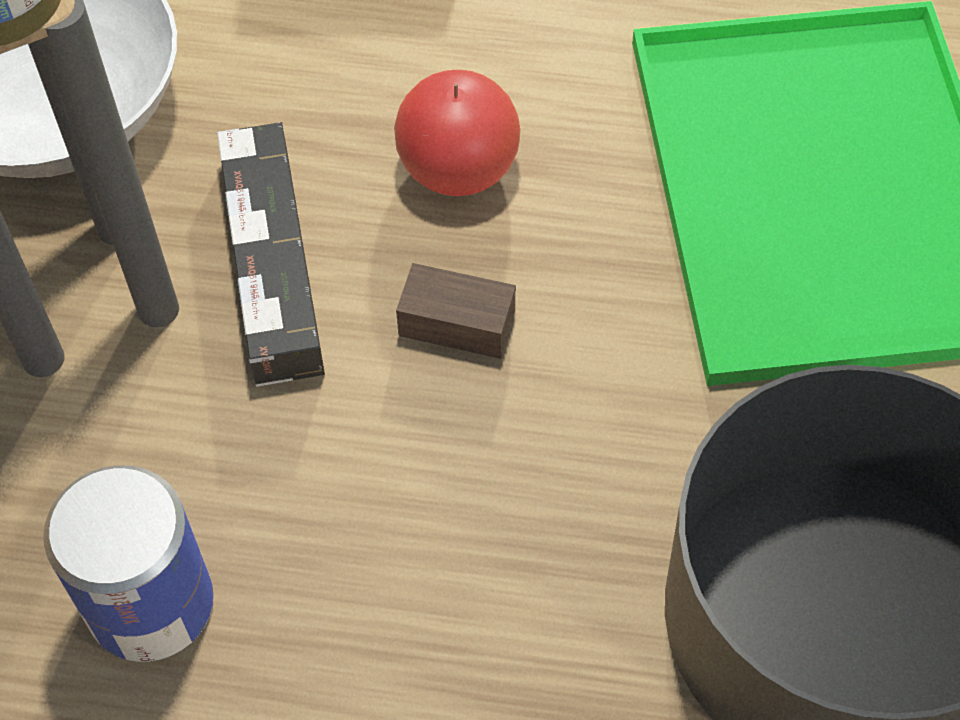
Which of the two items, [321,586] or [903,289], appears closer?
[321,586]

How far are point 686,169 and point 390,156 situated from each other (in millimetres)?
203

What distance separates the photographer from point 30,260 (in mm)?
1058

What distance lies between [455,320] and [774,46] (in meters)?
0.336

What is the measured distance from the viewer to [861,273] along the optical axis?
3.428 feet

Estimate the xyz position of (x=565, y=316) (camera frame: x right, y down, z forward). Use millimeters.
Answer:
(55, -28, 1033)

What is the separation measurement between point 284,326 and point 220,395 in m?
0.062

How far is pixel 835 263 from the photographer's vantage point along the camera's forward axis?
104.9 centimetres

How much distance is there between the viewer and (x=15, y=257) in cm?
91.6

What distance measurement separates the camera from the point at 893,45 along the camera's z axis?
114.4 cm

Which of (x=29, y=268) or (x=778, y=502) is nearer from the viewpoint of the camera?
(x=778, y=502)

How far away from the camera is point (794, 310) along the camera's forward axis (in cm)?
103.1

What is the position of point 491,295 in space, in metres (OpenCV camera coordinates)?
(0.007, -0.041, 1.005)

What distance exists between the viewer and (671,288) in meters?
1.044

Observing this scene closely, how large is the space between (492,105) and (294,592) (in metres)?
0.335

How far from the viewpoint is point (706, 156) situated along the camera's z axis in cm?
109.4

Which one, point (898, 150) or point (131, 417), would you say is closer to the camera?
point (131, 417)
